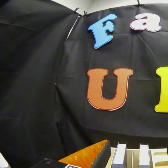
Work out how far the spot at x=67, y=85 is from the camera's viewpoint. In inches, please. approximately 29.6 inches
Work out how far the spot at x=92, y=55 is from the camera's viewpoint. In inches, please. approximately 28.0 inches
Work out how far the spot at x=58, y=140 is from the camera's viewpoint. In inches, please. approximately 28.7 inches
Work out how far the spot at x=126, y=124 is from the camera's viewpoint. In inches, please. approximately 21.2 inches
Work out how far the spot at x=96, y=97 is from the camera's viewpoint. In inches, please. approximately 25.4 inches
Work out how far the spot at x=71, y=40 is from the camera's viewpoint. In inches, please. approximately 32.3 inches
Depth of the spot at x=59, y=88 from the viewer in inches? approximately 30.8 inches
